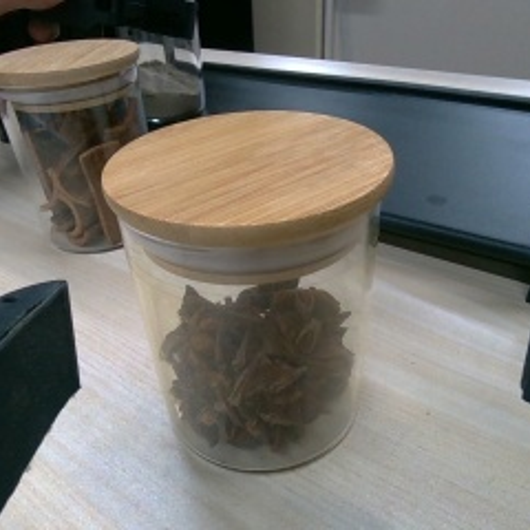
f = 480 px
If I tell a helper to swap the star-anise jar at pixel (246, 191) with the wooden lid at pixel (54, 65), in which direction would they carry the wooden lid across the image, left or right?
right
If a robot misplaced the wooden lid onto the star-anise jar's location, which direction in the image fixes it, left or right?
left
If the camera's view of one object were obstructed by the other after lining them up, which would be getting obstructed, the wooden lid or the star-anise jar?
the wooden lid
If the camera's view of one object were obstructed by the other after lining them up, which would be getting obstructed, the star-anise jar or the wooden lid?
the wooden lid
